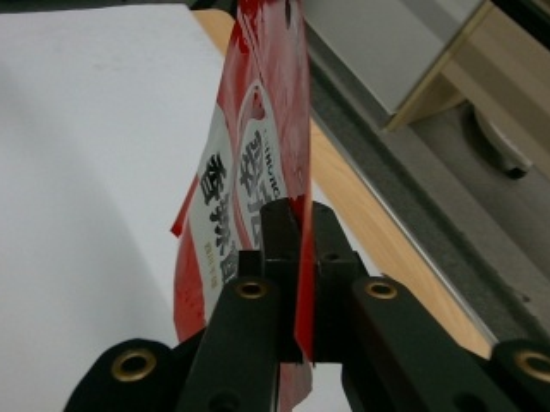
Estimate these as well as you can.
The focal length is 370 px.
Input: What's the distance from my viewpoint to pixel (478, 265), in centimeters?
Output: 134.9 centimeters
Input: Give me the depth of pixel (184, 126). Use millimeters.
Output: 468 millimeters
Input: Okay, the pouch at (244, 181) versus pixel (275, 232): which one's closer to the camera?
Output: Pixel (275, 232)
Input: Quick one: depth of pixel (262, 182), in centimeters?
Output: 13.1 centimeters
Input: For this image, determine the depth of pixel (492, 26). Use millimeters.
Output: 1180 millimeters
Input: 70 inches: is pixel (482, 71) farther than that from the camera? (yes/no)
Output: No
